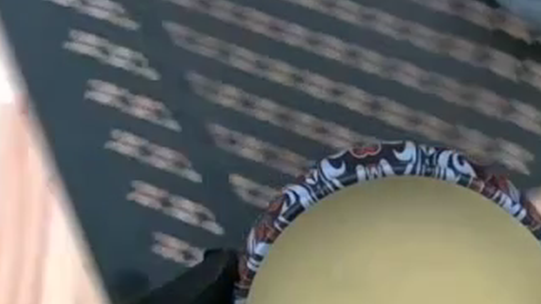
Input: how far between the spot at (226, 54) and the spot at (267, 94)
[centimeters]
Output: 1.7
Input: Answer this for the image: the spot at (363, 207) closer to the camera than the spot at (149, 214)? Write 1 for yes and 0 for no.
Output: 1
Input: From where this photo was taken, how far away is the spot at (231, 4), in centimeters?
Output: 16.0
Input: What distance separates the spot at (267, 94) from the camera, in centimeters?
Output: 15.5
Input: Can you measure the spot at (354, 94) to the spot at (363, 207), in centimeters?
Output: 6.7
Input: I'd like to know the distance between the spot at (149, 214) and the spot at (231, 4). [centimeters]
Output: 6.4
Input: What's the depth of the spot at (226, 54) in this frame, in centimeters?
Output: 15.8
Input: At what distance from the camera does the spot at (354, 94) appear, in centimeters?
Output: 14.9
